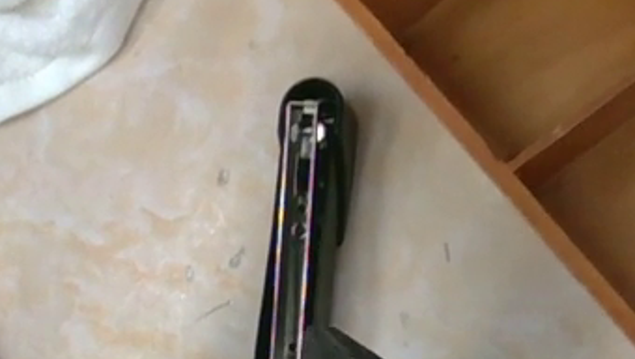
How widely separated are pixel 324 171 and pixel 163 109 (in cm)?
10.2

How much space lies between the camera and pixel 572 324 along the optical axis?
314 millimetres

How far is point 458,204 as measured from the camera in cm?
33.6

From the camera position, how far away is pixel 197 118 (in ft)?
1.255

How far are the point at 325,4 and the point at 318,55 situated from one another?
2.3 cm

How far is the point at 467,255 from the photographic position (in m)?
0.331

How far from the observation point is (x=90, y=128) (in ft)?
1.323

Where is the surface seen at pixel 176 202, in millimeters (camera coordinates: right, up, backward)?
(-67, -11, -379)

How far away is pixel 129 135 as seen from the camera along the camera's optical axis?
395 millimetres

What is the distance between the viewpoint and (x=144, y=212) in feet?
1.259

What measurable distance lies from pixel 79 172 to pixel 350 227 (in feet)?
0.478

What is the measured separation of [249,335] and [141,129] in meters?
0.116

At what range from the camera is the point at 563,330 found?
1.033ft

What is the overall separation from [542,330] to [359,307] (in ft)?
0.227

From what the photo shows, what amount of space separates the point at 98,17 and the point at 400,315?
0.658ft

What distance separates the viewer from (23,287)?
0.403 metres

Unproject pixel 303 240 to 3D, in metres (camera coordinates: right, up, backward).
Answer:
(-0.007, -0.024, -0.325)

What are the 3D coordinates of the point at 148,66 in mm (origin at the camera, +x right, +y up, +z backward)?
(-84, 56, -397)
